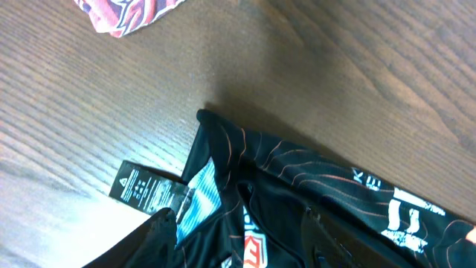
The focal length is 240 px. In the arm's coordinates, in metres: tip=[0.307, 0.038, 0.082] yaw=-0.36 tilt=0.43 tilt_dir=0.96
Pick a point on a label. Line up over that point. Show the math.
Label: pixel (149, 189)
Going straight down, the gripper lands at: (225, 175)
Offset right in the image: about -0.057 m
Offset up in the image: about -0.012 m
Image right, in the arm's axes = (cos(yaw), sin(yaw)) = (cos(-0.36), sin(-0.36)) = (0.936, -0.352)
Image up, in the arm's axes = (-sin(yaw), cos(yaw)) = (0.352, 0.936)
Move = offset right * image right + offset up * image up = -0.057 * (0.936, -0.352) + (-0.012) * (0.352, 0.936) = (-0.058, 0.009) m
New position = tip + move = (0.307, 0.038) + (-0.058, 0.009) = (0.249, 0.047) m
Length of the move = sqrt((-0.058)^2 + 0.009^2) = 0.059 m
Lined up already (within 0.02 m)? 0.059 >= 0.02, so no
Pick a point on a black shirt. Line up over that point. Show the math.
Black shirt: pixel (297, 187)
Going straight down, the gripper lands at: (225, 175)
Offset right in the image: about 0.057 m
Offset up in the image: about -0.010 m
Image right, in the arm's axes = (cos(yaw), sin(yaw)) = (cos(-0.36), sin(-0.36)) = (0.936, -0.352)
Image up, in the arm's axes = (-sin(yaw), cos(yaw)) = (0.352, 0.936)
Move = offset right * image right + offset up * image up = 0.057 * (0.936, -0.352) + (-0.010) * (0.352, 0.936) = (0.050, -0.029) m
New position = tip + move = (0.307, 0.038) + (0.050, -0.029) = (0.357, 0.009) m
Length of the move = sqrt(0.050^2 + (-0.029)^2) = 0.058 m
Lined up already (within 0.02 m)? 0.058 >= 0.02, so no
